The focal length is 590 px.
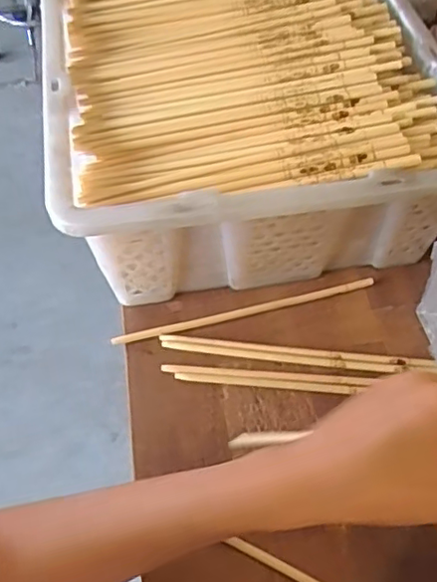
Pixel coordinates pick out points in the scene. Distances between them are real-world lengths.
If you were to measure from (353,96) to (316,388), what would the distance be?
9.63 inches

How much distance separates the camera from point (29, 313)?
1.521m

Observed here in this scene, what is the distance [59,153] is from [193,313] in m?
0.175

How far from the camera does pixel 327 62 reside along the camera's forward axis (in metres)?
0.516

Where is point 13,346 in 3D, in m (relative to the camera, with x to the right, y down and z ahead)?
(-0.491, 0.137, 1.463)

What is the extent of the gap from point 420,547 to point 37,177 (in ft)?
5.441

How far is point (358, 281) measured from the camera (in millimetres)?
563

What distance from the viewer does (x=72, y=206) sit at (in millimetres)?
425

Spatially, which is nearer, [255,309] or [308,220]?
[308,220]

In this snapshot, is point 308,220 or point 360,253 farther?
point 360,253

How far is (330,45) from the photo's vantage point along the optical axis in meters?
0.528

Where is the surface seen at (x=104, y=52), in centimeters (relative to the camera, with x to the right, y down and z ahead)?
(-10.2, -21.5, 55.9)

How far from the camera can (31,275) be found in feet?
5.350

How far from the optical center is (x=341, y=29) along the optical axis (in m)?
0.541

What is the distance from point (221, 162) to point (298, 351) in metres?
0.173

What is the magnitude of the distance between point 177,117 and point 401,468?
0.336 m

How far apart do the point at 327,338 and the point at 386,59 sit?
250 millimetres

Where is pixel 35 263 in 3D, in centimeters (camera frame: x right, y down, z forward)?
(-49.4, -7.3, 166.0)

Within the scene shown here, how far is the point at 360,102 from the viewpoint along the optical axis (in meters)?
0.489

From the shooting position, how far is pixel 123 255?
0.478 meters

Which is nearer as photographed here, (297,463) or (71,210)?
(297,463)

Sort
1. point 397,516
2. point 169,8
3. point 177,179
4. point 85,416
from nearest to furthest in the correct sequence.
point 397,516
point 177,179
point 169,8
point 85,416

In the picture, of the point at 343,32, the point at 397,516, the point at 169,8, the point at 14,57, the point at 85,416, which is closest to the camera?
the point at 397,516
